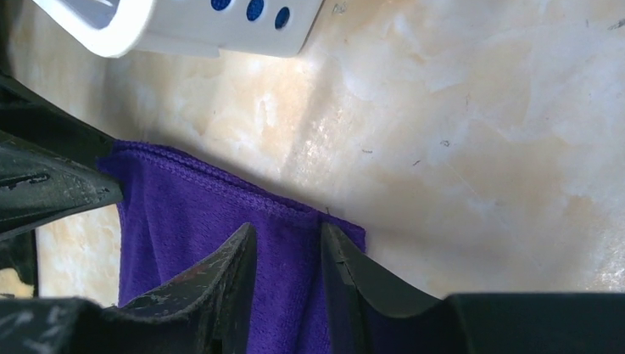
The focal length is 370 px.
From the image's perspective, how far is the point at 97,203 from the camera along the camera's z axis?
0.184 metres

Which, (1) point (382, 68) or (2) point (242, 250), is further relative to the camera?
(1) point (382, 68)

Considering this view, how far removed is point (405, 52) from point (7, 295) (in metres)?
0.433

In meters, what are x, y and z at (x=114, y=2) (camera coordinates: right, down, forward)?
(-0.060, -0.052, 0.108)

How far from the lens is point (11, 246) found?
1.054ft

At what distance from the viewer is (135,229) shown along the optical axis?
216 millimetres

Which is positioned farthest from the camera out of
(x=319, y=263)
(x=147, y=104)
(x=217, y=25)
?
(x=147, y=104)

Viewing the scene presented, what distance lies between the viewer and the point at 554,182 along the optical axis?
113 millimetres

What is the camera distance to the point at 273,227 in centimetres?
16.7

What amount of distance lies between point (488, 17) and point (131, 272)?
8.95 inches

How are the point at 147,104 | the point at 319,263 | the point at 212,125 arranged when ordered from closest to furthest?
the point at 319,263
the point at 212,125
the point at 147,104

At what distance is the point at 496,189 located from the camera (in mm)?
122

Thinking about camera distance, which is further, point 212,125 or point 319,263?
point 212,125

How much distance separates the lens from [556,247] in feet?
0.376

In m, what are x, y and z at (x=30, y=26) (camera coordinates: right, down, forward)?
(-0.222, -0.118, 0.279)

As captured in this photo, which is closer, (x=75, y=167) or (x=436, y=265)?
(x=436, y=265)

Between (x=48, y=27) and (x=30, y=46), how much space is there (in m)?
0.036

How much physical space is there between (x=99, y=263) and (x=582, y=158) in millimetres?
296

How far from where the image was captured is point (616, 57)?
0.333 feet

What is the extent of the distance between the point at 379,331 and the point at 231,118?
14.5 centimetres

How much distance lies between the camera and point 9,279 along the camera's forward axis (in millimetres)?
335

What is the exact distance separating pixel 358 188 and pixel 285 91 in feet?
0.174

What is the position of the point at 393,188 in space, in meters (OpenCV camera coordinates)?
(0.031, 0.005, 0.140)
